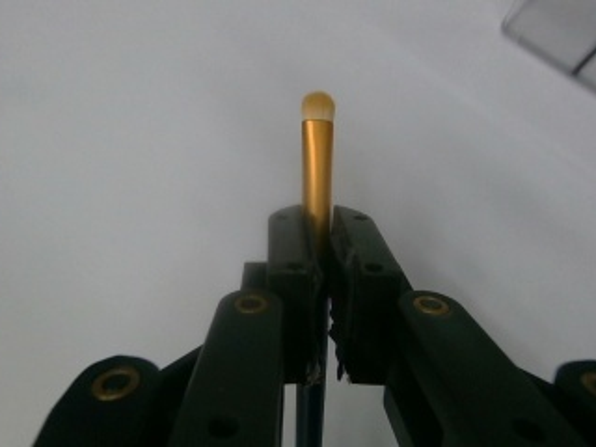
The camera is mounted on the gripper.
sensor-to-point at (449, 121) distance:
19.8 cm
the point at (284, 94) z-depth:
20.6 cm
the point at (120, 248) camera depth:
18.6 cm
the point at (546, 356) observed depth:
16.7 cm
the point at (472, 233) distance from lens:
18.2 cm
